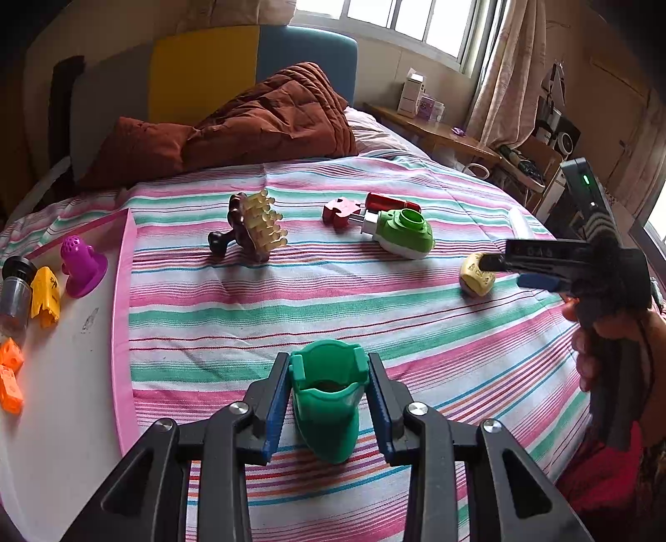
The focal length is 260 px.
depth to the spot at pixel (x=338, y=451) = 4.6 inches
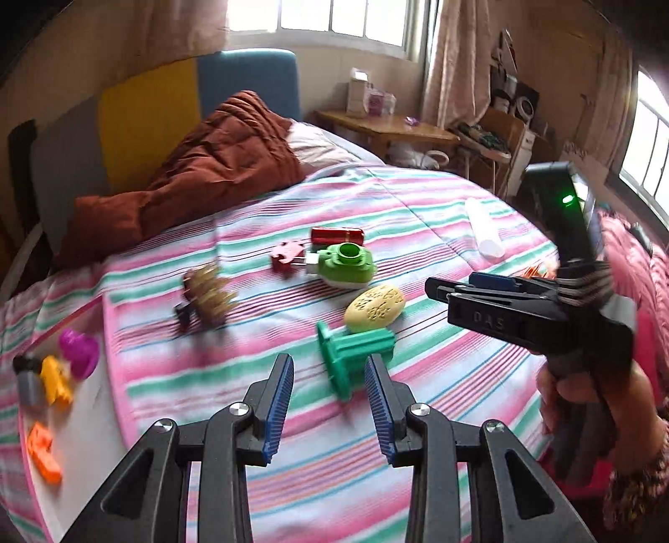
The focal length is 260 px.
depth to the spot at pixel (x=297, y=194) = 16.5 inches
